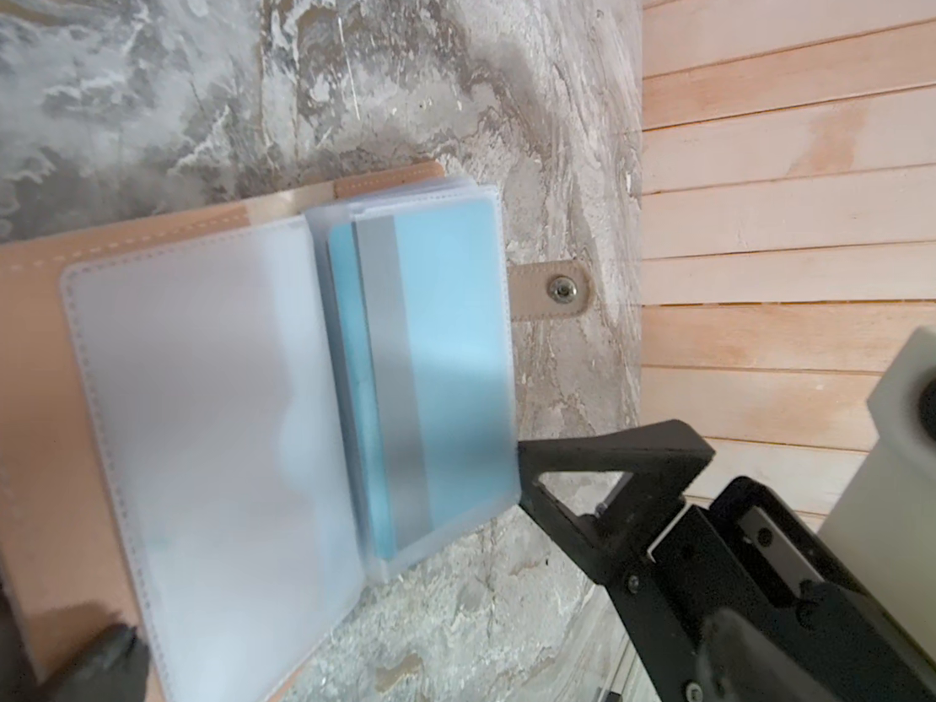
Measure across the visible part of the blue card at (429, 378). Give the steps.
Real size ≈ 9.8 cm
Opposite edges: (400, 188), (455, 538)
Apparent size = √((455 - 400)² + (538 - 188)²) = 354 px
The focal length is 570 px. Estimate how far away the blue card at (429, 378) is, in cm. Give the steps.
Distance from the camera = focal length · real size / apparent size = 570 · 9.8 / 354 = 15.8 cm
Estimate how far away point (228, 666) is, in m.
0.112
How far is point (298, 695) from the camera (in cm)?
15.1
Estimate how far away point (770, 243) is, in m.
0.593
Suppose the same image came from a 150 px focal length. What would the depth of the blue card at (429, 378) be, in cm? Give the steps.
Distance from the camera = focal length · real size / apparent size = 150 · 9.8 / 354 = 4.2 cm
